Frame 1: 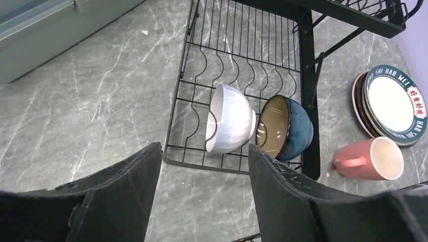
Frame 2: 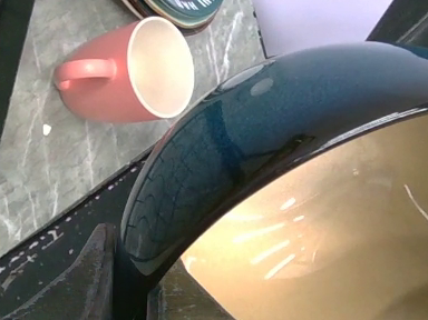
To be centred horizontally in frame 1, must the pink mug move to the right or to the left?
left

